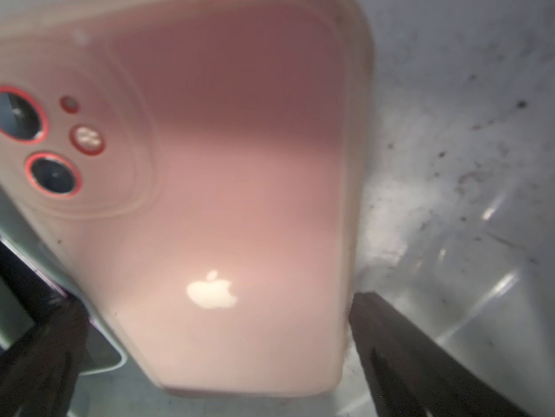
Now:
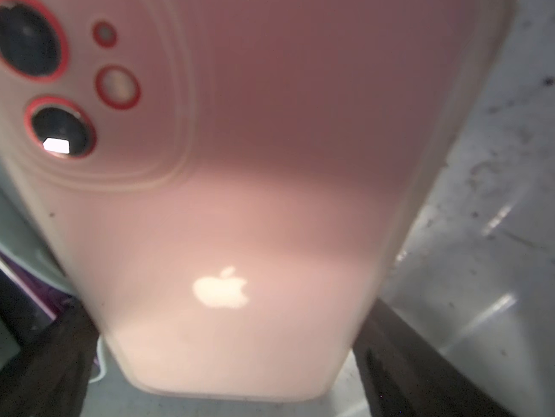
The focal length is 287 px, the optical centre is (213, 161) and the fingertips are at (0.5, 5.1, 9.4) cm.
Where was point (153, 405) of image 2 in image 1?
[164, 402]
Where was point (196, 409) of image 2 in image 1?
[205, 406]
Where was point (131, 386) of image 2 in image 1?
[150, 385]
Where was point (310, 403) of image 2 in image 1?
[315, 399]
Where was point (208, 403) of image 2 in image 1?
[218, 401]
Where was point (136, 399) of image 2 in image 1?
[147, 396]
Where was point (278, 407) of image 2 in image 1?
[283, 404]
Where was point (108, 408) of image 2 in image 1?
[121, 404]
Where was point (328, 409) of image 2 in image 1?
[331, 404]
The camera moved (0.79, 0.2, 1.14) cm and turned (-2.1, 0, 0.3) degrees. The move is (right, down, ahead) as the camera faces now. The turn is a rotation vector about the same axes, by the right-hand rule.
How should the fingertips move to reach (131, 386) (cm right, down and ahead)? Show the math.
In image 1: (150, 385)
Lens distortion: small
Without the rotation = (150, 385) rotated by (2.1, 0, -0.3) degrees = (153, 369)
Shift in x = 153 - 131 = 22 px
Pixels from centre = 153 - 213 = -60 px
Depth = (focal length * move right - pixels from centre * move ahead) / shift = (287 * 0.79 - (-60) * 1.14) / 22 = (226.73 - (-68.4)) / 22 = 295.13 / 22 = 13.4 cm
Right of the camera: about -3.9 cm
Down from the camera: about 9.8 cm
Offset = (right, down, depth) - fingertips = (-3.9, 9.8, 13.4) - (0.5, 5.1, 9.4) = (-4.4, 4.7, 4.0) cm
Between the fingers? no
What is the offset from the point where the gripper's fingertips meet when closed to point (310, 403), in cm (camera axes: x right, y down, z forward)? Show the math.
In image 1: (315, 399)
Lens distortion: small, but non-square pixels can throw off triangulation
Estimated depth: about 11.8 cm
Right of the camera: about 4.0 cm
Down from the camera: about 9.3 cm
Offset = (right, down, depth) - fingertips = (4.0, 9.3, 11.8) - (0.5, 5.1, 9.4) = (3.5, 4.2, 2.4) cm
Between the fingers? no
